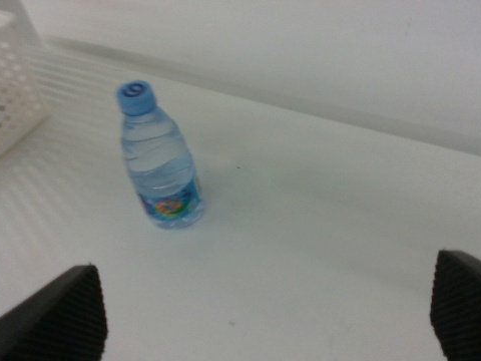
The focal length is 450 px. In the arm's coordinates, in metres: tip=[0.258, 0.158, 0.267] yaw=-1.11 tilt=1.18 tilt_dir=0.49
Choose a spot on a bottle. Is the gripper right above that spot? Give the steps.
Bottle: at (158, 160)
Where the gripper would land: below the image
Gap right in the image ≈ -0.109 m
Gap up in the image ≈ 0.267 m
Image right, in the arm's axes = (cos(yaw), sin(yaw)) = (cos(-1.11), sin(-1.11)) = (0.445, -0.896)
Image up, in the arm's axes = (-sin(yaw), cos(yaw)) = (0.896, 0.445)
Move = gap right * image right + gap up * image up = -0.109 * (0.445, -0.896) + 0.267 * (0.896, 0.445) = (0.191, 0.216) m
New position = tip + move = (0.258, 0.158) + (0.191, 0.216) = (0.449, 0.374) m
Length of the move = sqrt(0.191^2 + 0.216^2) = 0.288 m
Lined up (within 0.02 m)? 0.288 >= 0.02, so no
